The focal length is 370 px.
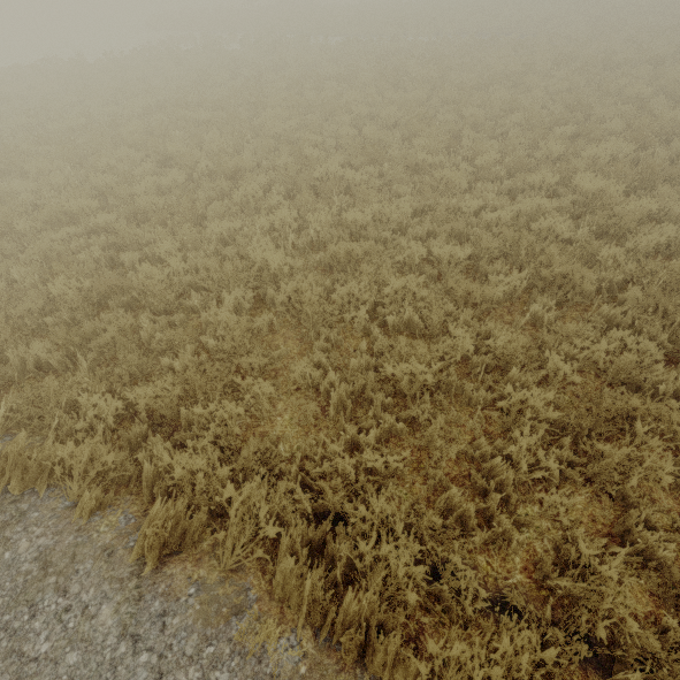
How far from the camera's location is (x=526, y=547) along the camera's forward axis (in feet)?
11.0

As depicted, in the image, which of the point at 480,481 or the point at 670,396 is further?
the point at 670,396

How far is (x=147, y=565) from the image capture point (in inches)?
113

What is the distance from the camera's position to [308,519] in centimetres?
358

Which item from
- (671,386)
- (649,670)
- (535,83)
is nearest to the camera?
(649,670)

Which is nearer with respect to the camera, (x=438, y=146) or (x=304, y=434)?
(x=304, y=434)

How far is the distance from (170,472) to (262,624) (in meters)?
1.71

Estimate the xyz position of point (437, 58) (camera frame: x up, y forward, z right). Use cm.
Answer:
(1282, 1681, 442)

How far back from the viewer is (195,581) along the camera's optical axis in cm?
291

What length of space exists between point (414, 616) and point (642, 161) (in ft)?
32.8

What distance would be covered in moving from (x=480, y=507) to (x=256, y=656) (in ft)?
7.12

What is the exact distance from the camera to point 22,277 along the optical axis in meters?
6.12

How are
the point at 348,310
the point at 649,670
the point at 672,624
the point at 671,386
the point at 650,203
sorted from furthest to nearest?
1. the point at 650,203
2. the point at 348,310
3. the point at 671,386
4. the point at 672,624
5. the point at 649,670

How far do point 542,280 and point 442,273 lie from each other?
1485 millimetres

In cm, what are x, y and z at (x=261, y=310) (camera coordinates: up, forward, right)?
(47, 575, -124)

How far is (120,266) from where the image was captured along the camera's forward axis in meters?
6.72

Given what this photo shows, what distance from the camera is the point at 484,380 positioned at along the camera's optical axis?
460 cm

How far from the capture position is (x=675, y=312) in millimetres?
4565

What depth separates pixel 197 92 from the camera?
14.4 meters

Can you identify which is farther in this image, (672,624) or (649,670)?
(672,624)

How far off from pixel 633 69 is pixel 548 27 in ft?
41.1

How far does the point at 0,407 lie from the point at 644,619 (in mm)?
6548

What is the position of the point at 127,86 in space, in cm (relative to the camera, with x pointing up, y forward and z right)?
(1028, 1477, -866)
